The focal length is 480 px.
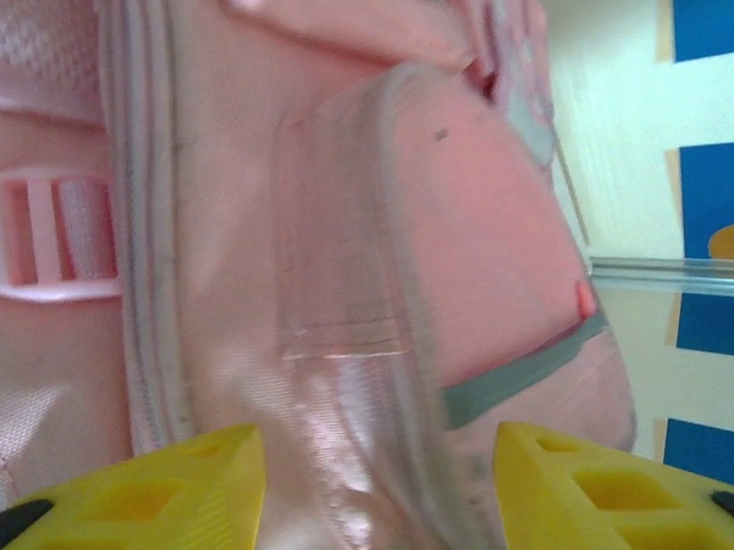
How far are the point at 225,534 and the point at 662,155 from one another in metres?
0.687

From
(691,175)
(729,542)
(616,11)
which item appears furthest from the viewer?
(691,175)

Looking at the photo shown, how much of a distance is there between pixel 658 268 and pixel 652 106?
0.336m

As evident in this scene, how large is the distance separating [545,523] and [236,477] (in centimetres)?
4.8

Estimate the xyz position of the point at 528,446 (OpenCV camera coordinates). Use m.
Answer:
(0.026, 0.028, 0.078)

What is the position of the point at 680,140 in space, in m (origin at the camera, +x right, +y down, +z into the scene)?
(0.381, -0.163, 0.572)

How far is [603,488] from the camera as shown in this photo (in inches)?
2.83

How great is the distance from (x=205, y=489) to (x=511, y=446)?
5.1 centimetres

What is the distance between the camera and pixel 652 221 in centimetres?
71.1

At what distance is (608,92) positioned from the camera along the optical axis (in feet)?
1.800

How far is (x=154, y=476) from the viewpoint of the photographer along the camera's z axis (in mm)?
73

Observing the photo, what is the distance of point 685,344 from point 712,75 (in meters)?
0.409

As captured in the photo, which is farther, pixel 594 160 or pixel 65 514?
pixel 594 160

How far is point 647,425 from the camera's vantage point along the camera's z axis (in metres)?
0.690

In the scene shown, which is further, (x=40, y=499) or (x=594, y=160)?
(x=594, y=160)

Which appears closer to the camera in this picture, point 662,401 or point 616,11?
point 616,11

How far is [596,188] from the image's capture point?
2.268ft

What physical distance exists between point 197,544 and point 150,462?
0.018m

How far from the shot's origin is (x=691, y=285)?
75.5 centimetres

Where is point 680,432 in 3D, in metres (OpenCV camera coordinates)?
(0.441, 0.221, 0.666)

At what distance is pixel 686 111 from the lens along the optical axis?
0.536m

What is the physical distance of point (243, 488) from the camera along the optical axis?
82 mm

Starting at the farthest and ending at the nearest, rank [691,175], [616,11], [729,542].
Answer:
[691,175] > [616,11] > [729,542]
